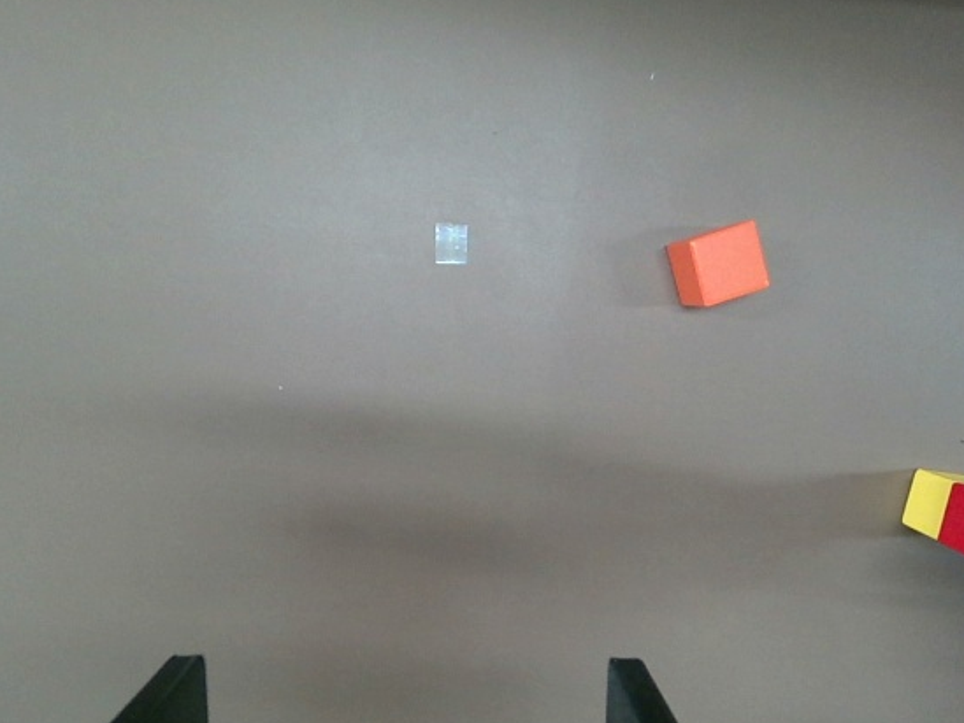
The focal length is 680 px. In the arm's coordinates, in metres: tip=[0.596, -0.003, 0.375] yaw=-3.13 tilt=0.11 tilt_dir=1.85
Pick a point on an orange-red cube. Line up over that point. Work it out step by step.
Orange-red cube: at (717, 264)
Spot straight below the gripper: (423, 401)
Offset right in the image ≈ 0.208 m
Offset up in the image ≈ 0.102 m
Image right, in the arm's axes = (cos(yaw), sin(yaw)) = (cos(-3.13), sin(-3.13)) = (-1.000, -0.012)
Image up, in the arm's axes = (-sin(yaw), cos(yaw)) = (0.012, -1.000)
Move = offset right × image right + offset up × image up = 0.208 × (-1.000, -0.012) + 0.102 × (0.012, -1.000) = (-0.207, -0.104) m
New position = tip + move = (0.596, -0.003) + (-0.207, -0.104) = (0.389, -0.107) m
Length of the move = √((-0.207)² + (-0.104)²) = 0.232 m
Already lined up (within 0.02 m)? 0.232 ≥ 0.02, so no
